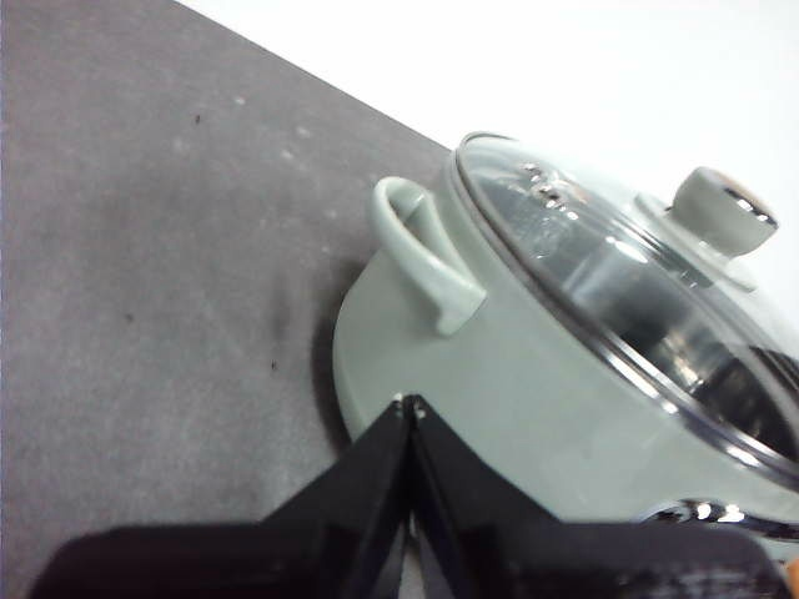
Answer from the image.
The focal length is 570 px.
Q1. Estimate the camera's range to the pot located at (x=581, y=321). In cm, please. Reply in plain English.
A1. Relative to the camera, the pot located at (x=581, y=321) sits at a depth of 19 centimeters.

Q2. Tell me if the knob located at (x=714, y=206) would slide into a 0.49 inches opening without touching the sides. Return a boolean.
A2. false

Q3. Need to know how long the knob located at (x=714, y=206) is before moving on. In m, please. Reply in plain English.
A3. The longest side of the knob located at (x=714, y=206) is approximately 0.04 meters.

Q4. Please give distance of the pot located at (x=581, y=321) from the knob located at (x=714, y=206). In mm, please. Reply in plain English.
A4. The Euclidean distance from the pot located at (x=581, y=321) to the knob located at (x=714, y=206) measures 111 millimeters.

